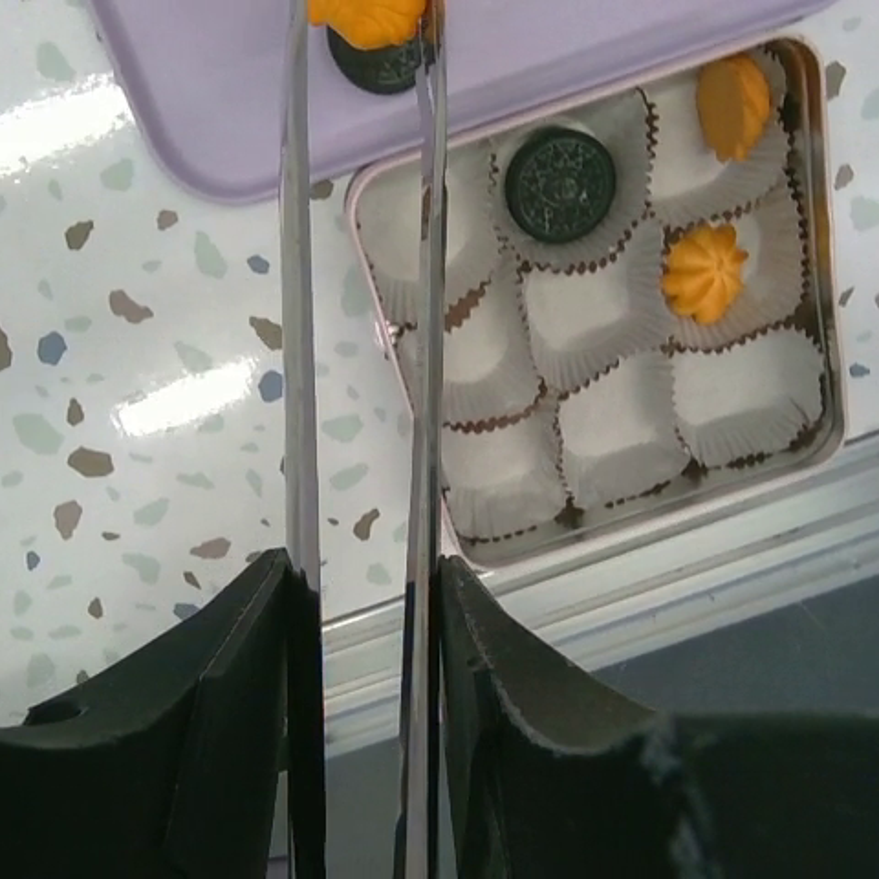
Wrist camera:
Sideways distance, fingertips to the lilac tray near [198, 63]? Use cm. Should be 7.2 cm to the left.
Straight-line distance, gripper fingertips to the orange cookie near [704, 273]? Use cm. The fingertips are 24.0 cm from the orange cookie near [704, 273].
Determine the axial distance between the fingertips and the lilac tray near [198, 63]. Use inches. Roughly 8.7 in.
